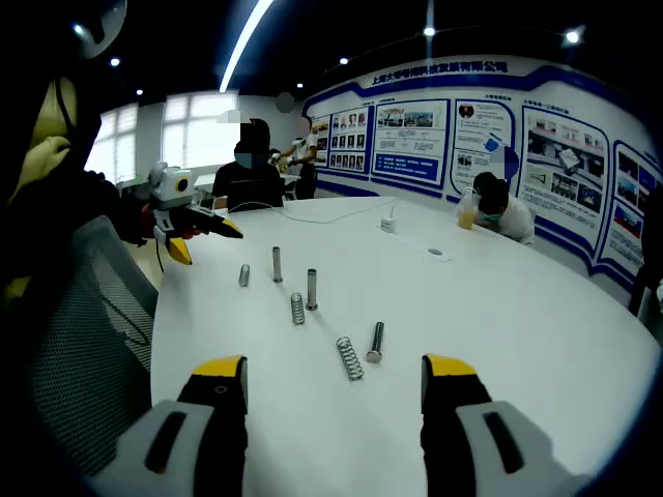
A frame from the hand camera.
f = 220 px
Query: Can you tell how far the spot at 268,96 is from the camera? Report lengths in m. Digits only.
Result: 3.792
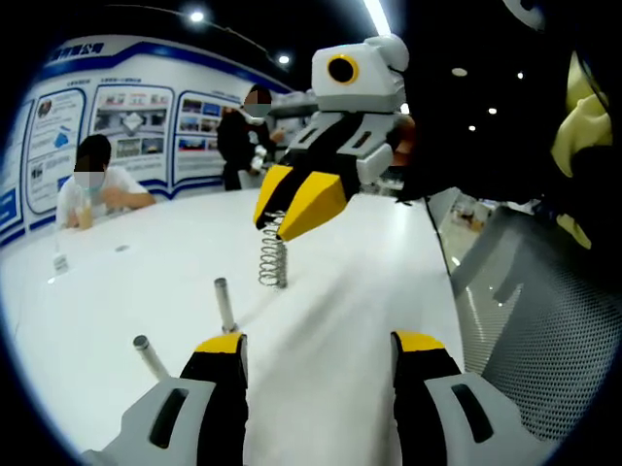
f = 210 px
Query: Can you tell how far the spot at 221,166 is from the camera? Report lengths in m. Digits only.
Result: 2.336
